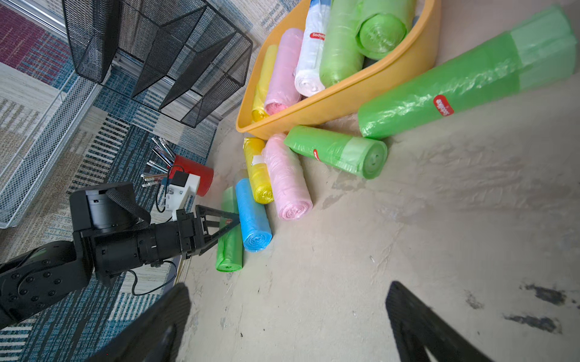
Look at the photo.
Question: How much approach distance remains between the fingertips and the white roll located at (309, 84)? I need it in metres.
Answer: 0.242 m

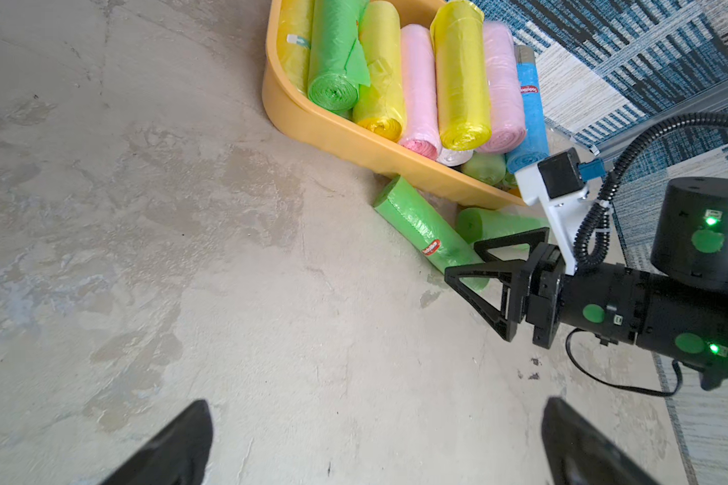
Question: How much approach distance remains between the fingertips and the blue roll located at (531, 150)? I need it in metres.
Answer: 0.284 m

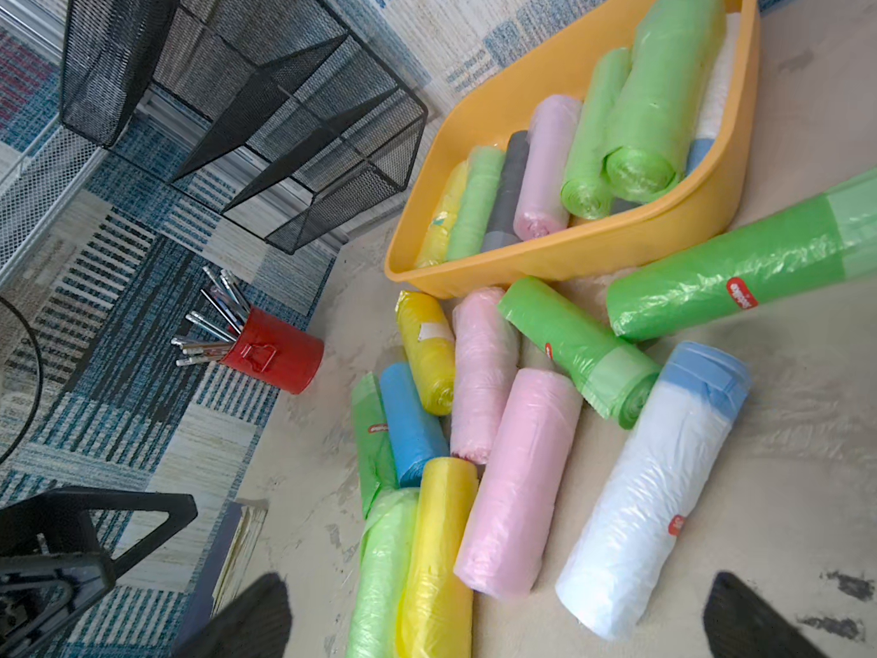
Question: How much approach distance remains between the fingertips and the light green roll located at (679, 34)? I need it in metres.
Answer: 0.271 m

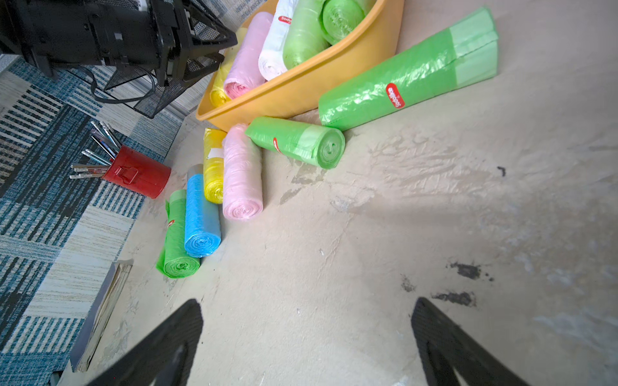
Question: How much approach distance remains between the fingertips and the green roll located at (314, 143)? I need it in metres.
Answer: 0.155 m

